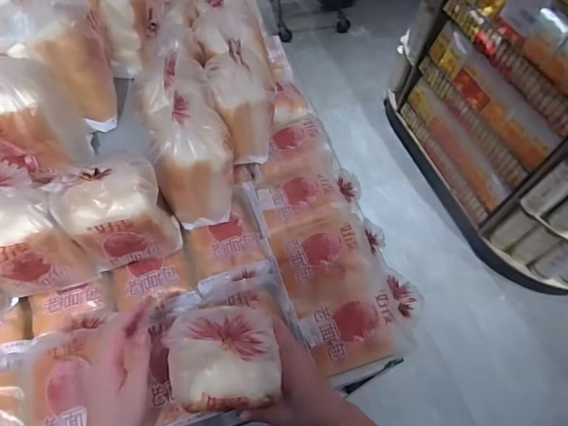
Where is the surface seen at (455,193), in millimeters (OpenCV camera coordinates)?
(802, -92, 1788)

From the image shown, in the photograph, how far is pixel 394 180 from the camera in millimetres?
1820

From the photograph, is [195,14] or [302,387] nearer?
[302,387]

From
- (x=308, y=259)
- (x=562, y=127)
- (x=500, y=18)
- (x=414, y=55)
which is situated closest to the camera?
(x=308, y=259)

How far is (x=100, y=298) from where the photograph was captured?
653mm

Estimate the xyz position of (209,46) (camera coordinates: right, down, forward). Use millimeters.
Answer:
(-151, -341, 774)

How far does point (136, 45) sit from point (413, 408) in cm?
148.8

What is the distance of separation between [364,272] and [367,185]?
4.174ft

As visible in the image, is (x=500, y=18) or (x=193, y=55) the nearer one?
(x=193, y=55)

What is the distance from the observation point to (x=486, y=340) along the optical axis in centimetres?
157.8

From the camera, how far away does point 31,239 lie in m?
0.533

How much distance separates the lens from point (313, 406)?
0.503m

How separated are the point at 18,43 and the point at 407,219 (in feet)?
5.084

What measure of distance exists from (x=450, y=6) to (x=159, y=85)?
1417 millimetres

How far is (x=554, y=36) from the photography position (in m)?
1.191

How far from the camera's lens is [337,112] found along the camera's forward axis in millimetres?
2105

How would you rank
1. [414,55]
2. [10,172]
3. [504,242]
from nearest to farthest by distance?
[10,172]
[504,242]
[414,55]

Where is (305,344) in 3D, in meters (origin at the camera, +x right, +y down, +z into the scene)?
(0.036, 0.218, 0.642)

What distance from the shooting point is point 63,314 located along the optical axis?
0.630 metres

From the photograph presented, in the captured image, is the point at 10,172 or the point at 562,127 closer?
the point at 10,172

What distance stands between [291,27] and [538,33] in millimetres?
1770

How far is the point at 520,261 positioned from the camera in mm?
1594

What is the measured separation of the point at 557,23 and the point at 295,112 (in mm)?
919
